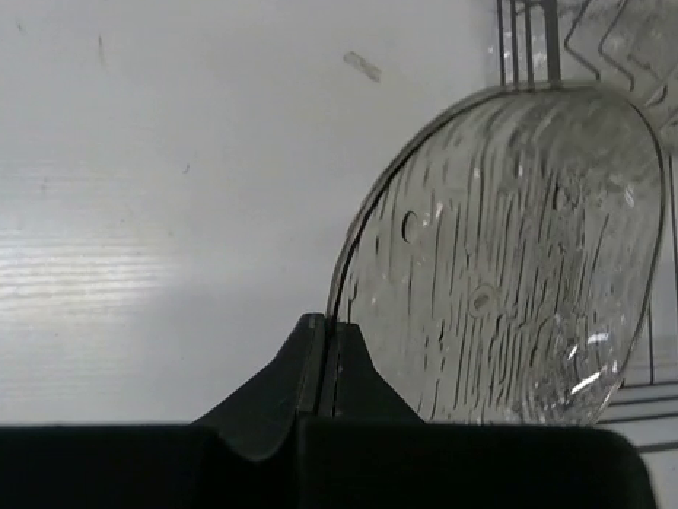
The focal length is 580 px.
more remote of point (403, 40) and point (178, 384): point (403, 40)
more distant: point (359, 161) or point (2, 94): point (359, 161)
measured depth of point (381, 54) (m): 0.418
